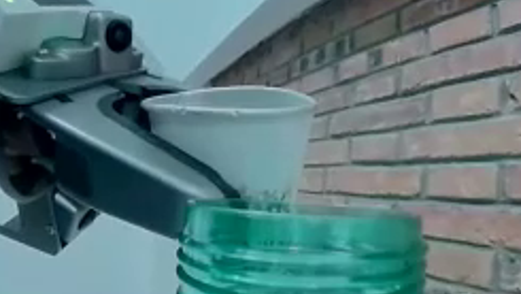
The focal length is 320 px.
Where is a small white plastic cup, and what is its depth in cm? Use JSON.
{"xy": [249, 135], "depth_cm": 11.4}
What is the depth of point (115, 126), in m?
0.117
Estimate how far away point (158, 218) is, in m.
0.107
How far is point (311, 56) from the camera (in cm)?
74.0
